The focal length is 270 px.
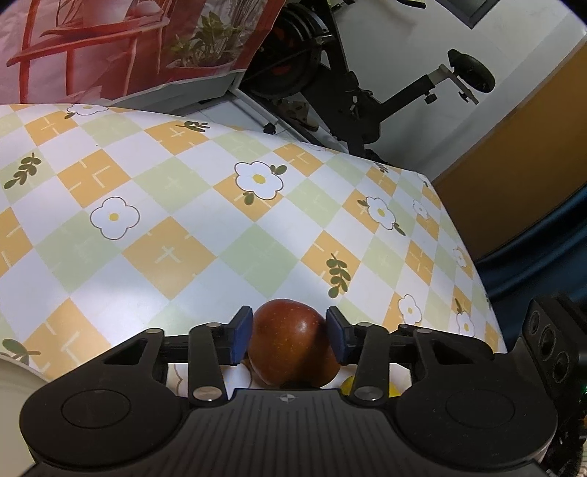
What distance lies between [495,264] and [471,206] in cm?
23.7

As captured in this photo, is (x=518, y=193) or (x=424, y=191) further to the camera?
(x=518, y=193)

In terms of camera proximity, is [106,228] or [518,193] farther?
[518,193]

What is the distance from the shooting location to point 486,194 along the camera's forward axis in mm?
669

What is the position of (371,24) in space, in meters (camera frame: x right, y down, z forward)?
(0.396, -1.068, 0.936)

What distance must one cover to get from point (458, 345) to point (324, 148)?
377mm

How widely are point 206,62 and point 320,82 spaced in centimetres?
49.8

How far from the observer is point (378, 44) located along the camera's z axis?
3.239 feet

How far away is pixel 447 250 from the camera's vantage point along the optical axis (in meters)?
0.41

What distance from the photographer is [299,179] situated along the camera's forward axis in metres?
0.32

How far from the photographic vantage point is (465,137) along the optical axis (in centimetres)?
105.3

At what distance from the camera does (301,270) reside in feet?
0.83

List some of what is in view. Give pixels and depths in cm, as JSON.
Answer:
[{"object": "big red apple", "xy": [292, 345], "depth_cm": 14.8}]

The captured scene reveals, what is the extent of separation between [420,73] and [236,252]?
1.29m

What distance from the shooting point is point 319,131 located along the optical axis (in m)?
1.35

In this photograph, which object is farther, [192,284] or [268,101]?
[268,101]

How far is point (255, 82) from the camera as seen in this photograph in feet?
3.70

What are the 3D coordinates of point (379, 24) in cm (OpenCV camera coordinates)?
(43.2, -105.8, 91.9)
